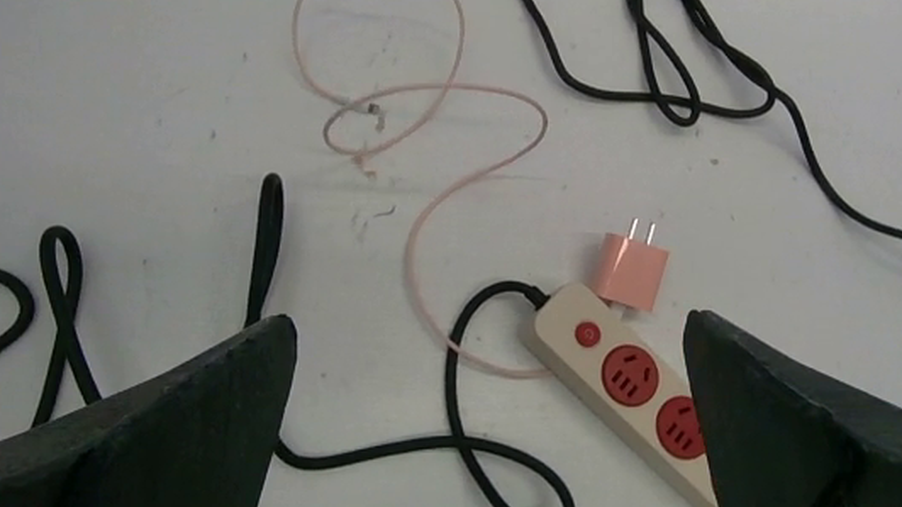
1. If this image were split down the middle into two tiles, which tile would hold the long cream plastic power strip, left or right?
right
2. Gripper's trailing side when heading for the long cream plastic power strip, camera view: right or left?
left
